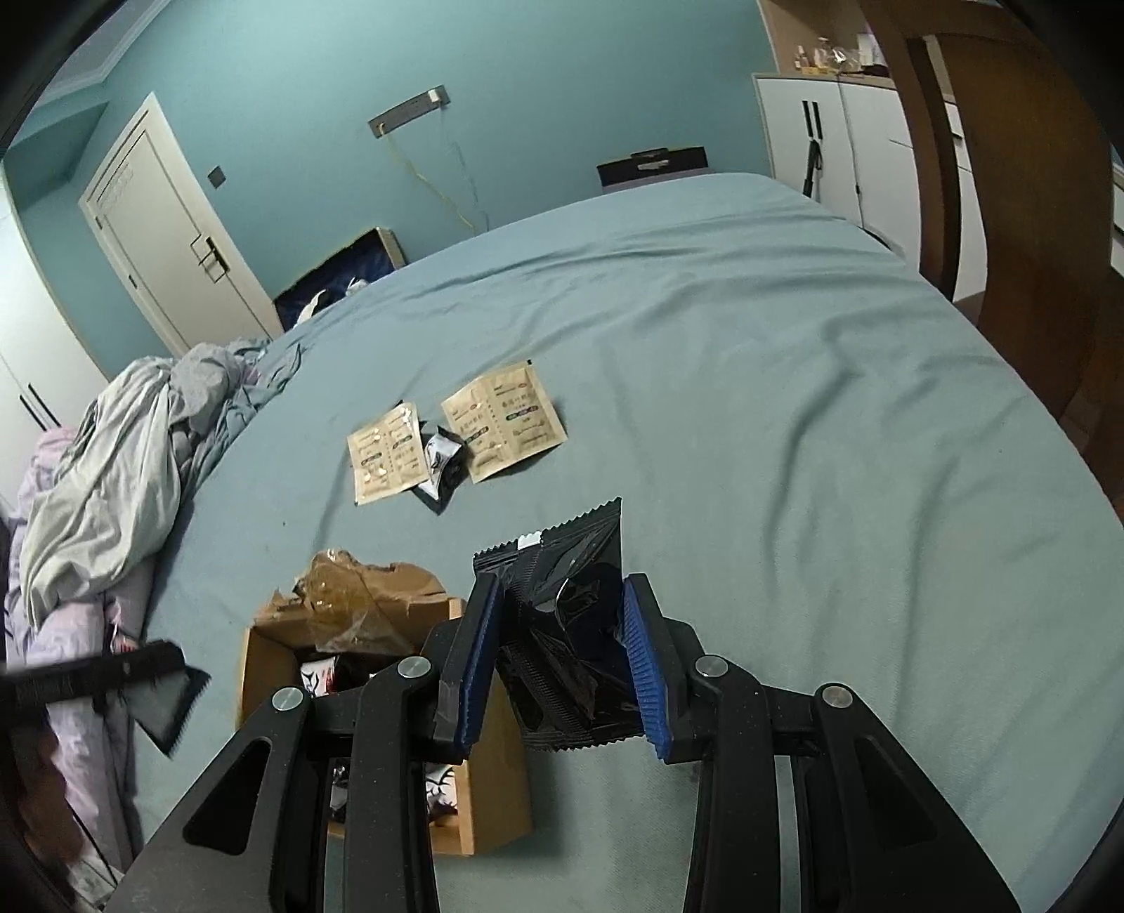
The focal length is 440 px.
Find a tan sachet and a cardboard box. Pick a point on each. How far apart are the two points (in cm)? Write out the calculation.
Tan sachet: at (505, 416), depth ≈ 34.5 cm
Cardboard box: at (493, 797), depth ≈ 15.8 cm
Offset across the image ≈ 19.7 cm
Depth offset = 34.5 − 15.8 = 18.7 cm
Straight-line distance = √(offset across the image² + depth offset²) = √(19.7² + 18.7²) = 27.2 cm
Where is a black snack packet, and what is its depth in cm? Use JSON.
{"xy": [563, 661], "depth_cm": 10.8}
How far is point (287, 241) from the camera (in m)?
1.461
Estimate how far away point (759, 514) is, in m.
0.255
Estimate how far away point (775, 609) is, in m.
0.215
